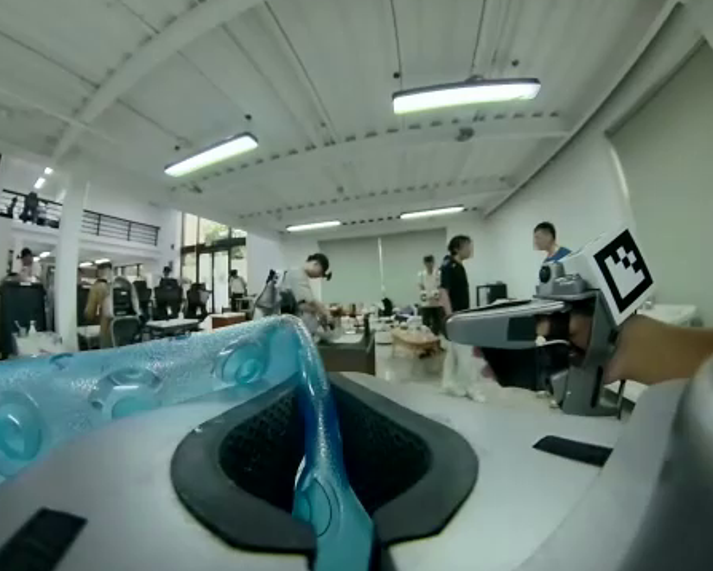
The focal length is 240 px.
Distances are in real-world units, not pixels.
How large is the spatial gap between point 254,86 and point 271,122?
1.636 ft

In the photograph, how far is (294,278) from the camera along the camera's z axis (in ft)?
6.71

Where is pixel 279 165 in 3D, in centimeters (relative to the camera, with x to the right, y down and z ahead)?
(-91.0, -148.1, 261.5)

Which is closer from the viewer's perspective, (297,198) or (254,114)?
(254,114)

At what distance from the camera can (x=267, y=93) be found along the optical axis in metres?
1.55

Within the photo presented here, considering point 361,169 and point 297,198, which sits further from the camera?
point 297,198

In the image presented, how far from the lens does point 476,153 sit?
2.94m

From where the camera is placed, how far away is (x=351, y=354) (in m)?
1.93

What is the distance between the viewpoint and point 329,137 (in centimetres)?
237.5

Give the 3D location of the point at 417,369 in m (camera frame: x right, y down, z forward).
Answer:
(0.890, 1.214, 3.482)

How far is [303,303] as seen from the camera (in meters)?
2.00

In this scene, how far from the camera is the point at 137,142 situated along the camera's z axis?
5.473ft

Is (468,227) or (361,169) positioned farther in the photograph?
(468,227)

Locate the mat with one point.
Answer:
(98, 391)

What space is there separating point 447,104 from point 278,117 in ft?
5.00

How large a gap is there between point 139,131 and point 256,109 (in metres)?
1.30

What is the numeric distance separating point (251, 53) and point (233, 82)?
1.084 feet

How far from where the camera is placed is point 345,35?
1124 millimetres
